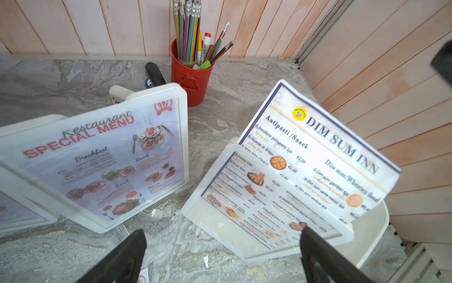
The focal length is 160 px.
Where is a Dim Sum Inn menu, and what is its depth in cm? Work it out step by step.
Pixel: (294, 137)
Edge pixels: (259, 110), (379, 201)
Span in pixels = √((379 - 259)² + (201 - 110)²) = 151 px
True span ≈ 13.3 cm
Depth = focal length × true span / span in pixels = 160 × 13.3 / 151 = 14.1 cm
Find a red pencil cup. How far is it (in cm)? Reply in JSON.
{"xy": [192, 79], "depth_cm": 33.2}
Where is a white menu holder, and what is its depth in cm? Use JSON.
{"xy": [94, 164], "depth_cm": 16.6}
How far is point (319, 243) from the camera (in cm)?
7.7
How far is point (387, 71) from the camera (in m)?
0.473
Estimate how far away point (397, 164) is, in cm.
49.4
